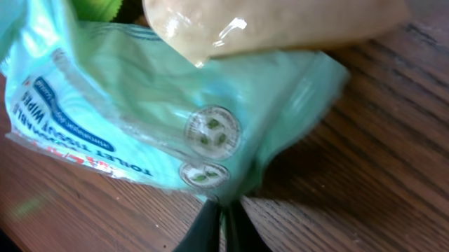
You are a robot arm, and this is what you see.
**Question:** The pale teal packet at (175, 126): left or right of the hand?
**Answer:** left

**Question:** From the end effector's own viewpoint, up or down to point at the pale teal packet at (175, 126)?
**Answer:** up

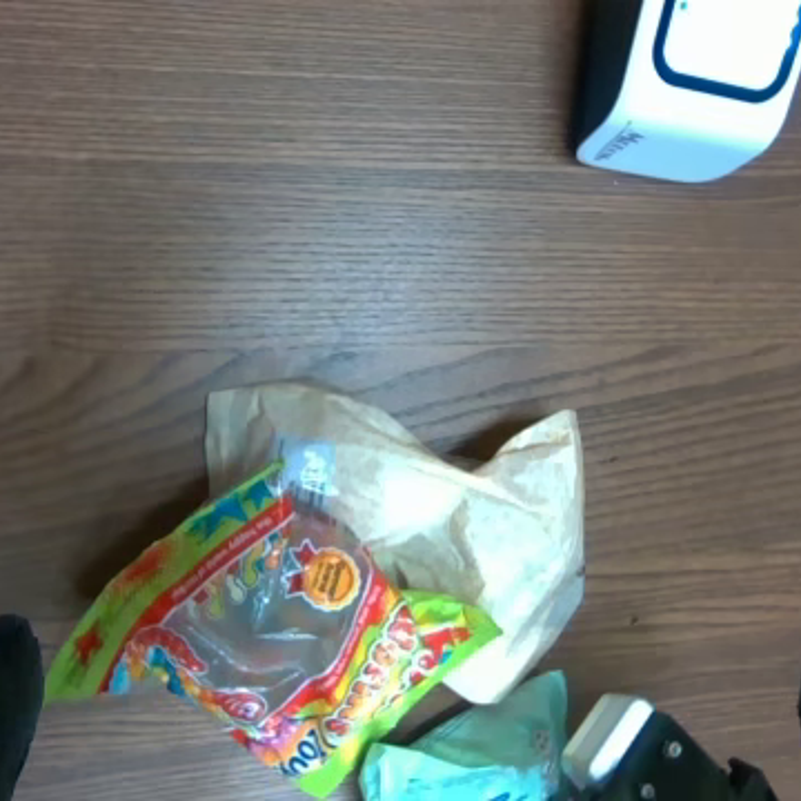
**Question:** The pale teal packet at (483, 757): left or right of the hand?
**Answer:** right

**Question:** From the end effector's own viewpoint, up or down to point at the pale teal packet at (483, 757)?
**Answer:** down

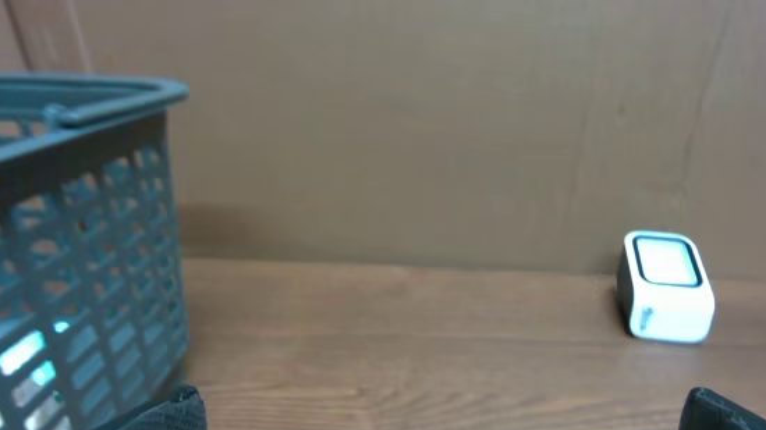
**Question:** The grey slatted basket at (87, 297): left or right of the hand?
**Answer:** left

